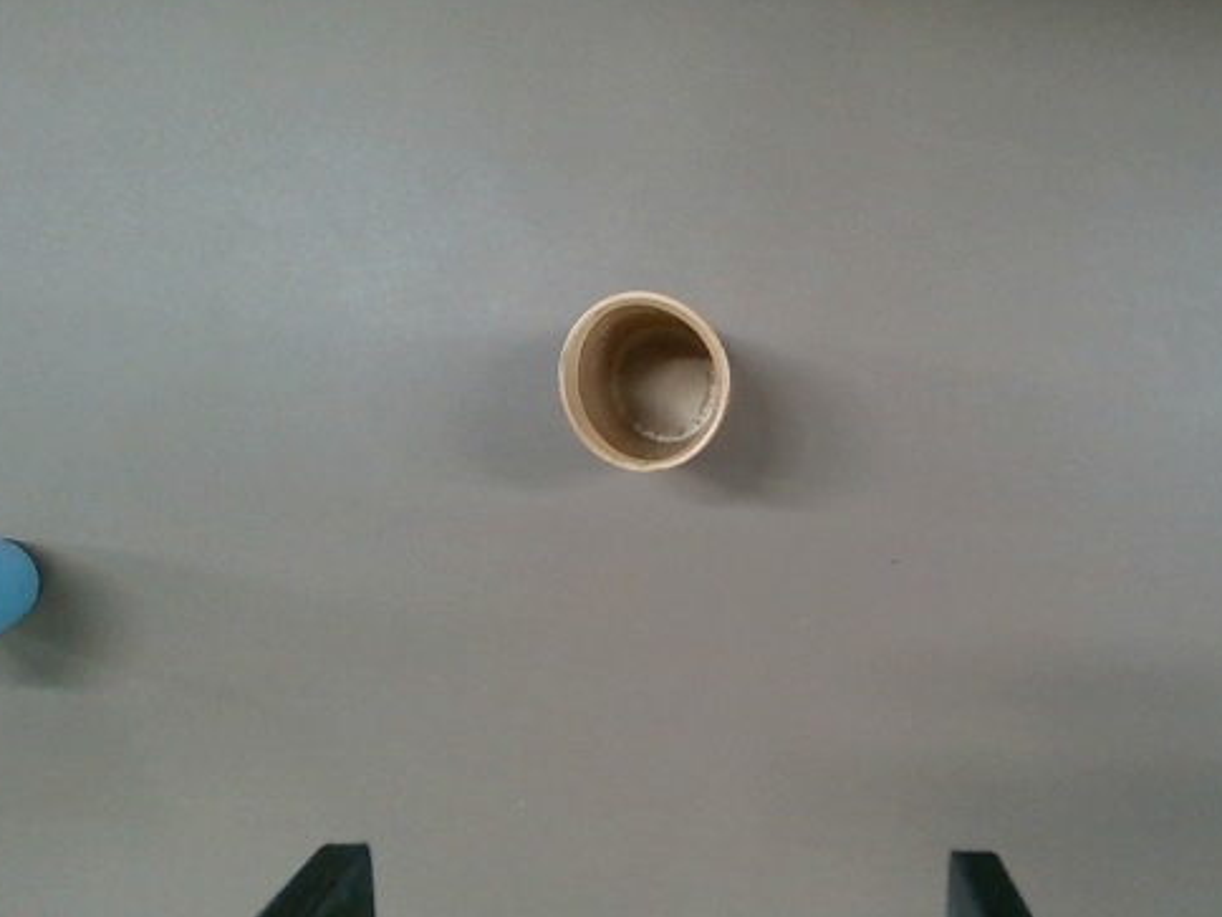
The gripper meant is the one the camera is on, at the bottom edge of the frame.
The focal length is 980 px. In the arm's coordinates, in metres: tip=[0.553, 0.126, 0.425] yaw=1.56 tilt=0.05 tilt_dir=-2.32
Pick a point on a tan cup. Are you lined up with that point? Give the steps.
Tan cup: pixel (642, 359)
Going straight down, the gripper lands at: (737, 557)
Offset right in the image ≈ -0.053 m
Offset up in the image ≈ 0.116 m
Image right, in the arm's axes = (cos(yaw), sin(yaw)) = (cos(1.56), sin(1.56)) = (0.011, 1.000)
Image up, in the arm's axes = (-sin(yaw), cos(yaw)) = (-1.000, 0.011)
Move = offset right · image right + offset up · image up = -0.053 · (0.011, 1.000) + 0.116 · (-1.000, 0.011) = (-0.117, -0.052) m
Goal = tip + move = (0.553, 0.126) + (-0.117, -0.052) = (0.436, 0.074) m
Length of the move = √((-0.117)² + (-0.052)²) = 0.128 m
Lined up (within 0.02 m)? 0.128 ≥ 0.02, so no
